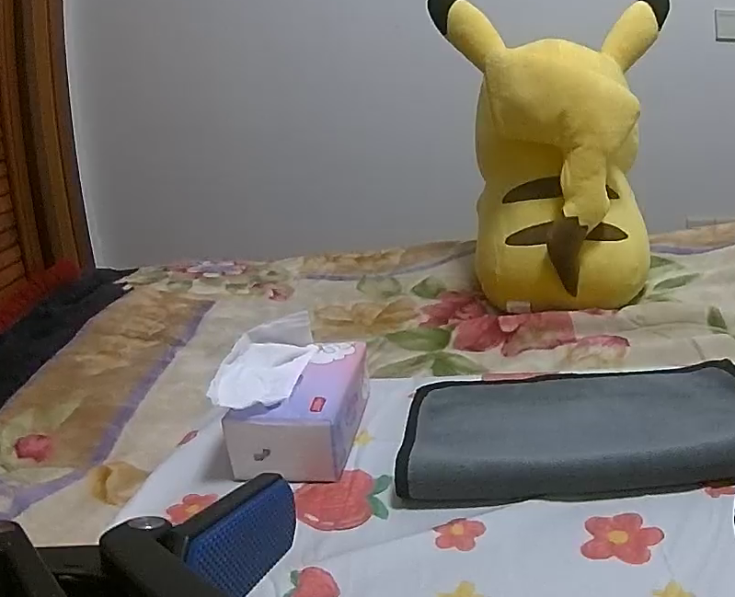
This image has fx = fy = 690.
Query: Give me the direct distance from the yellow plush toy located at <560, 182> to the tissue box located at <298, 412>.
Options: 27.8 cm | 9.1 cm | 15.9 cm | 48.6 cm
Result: 48.6 cm
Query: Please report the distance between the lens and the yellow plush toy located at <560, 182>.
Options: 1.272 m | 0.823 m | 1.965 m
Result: 0.823 m
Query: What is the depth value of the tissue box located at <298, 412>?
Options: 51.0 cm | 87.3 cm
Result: 51.0 cm
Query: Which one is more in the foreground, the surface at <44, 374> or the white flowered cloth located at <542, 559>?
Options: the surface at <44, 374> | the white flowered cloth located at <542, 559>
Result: the white flowered cloth located at <542, 559>
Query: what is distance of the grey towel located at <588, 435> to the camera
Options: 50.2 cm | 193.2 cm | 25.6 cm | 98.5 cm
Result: 50.2 cm
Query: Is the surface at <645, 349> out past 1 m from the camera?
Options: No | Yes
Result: No
